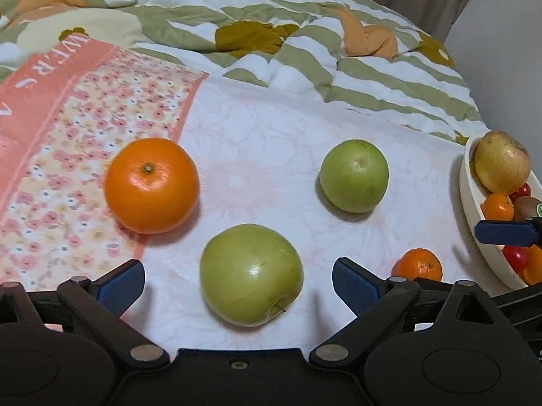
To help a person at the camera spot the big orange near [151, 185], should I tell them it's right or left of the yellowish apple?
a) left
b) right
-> a)
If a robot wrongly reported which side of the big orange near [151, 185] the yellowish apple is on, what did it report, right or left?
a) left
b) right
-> a)
